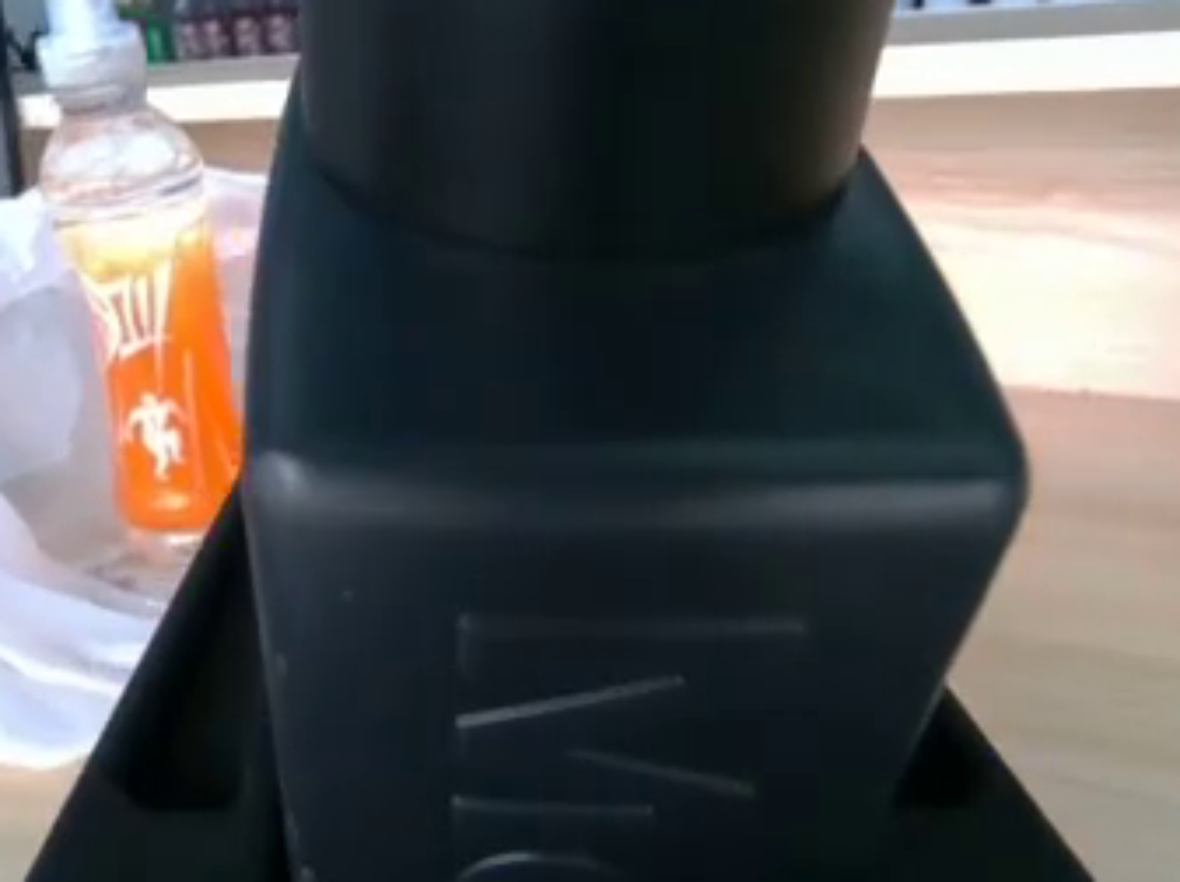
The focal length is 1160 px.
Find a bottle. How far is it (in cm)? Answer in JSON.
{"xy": [120, 169], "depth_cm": 45.3}
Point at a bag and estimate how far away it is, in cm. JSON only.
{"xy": [12, 596], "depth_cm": 43.9}
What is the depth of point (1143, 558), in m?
0.435
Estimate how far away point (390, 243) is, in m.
0.064
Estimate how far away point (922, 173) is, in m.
0.564
